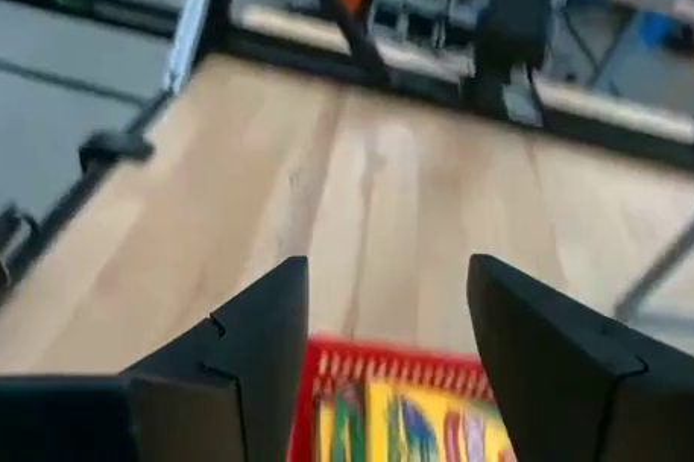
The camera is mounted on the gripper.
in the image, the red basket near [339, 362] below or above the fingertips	Below.
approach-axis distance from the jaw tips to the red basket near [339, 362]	13 centimeters.
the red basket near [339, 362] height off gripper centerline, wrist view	13 centimeters down.
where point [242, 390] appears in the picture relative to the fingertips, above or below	Below.
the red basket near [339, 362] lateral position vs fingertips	1 centimeter left.
